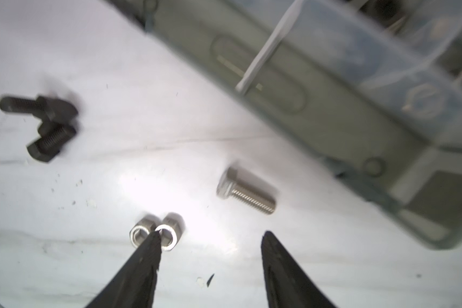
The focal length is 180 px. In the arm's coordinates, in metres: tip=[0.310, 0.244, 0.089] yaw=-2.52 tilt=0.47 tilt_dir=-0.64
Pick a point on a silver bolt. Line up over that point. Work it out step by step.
Silver bolt: pixel (231, 188)
Spot straight below the gripper: (225, 198)
Error right in the picture ≈ 0.006 m
Error up in the picture ≈ 0.014 m
Picture right, in the arm's axes = (cos(yaw), sin(yaw)) = (cos(-2.52), sin(-2.52)) = (-0.813, -0.582)
Picture up, in the arm's axes = (-sin(yaw), cos(yaw)) = (0.582, -0.813)
Move = error right × picture right + error up × picture up = 0.006 × (-0.813, -0.582) + 0.014 × (0.582, -0.813) = (0.003, -0.015) m
New position = tip + move = (0.310, 0.244) + (0.003, -0.015) = (0.313, 0.229) m
Distance to move = √(0.003² + (-0.015)²) = 0.015 m
Lined up before the move (within 0.02 m)? 0.015 < 0.02, so yes
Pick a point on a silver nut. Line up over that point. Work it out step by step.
Silver nut: pixel (145, 226)
Spot straight below the gripper: (225, 198)
Error right in the picture ≈ -0.080 m
Error up in the picture ≈ -0.029 m
Picture right, in the arm's axes = (cos(yaw), sin(yaw)) = (cos(-2.52), sin(-2.52)) = (-0.813, -0.582)
Picture up, in the arm's axes = (-sin(yaw), cos(yaw)) = (0.582, -0.813)
Move = error right × picture right + error up × picture up = -0.080 × (-0.813, -0.582) + (-0.029) × (0.582, -0.813) = (0.048, 0.070) m
New position = tip + move = (0.310, 0.244) + (0.048, 0.070) = (0.358, 0.314) m
Distance to move = √(0.048² + 0.070²) = 0.085 m
Lined up before the move (within 0.02 m)? 0.085 ≥ 0.02, so no
